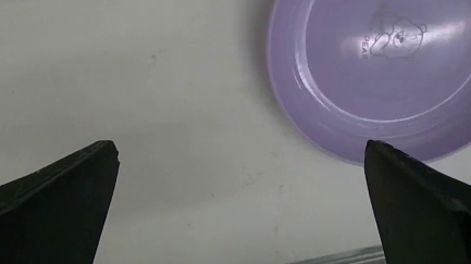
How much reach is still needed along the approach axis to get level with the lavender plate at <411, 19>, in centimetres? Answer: 16.2 cm
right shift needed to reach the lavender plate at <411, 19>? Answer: Yes
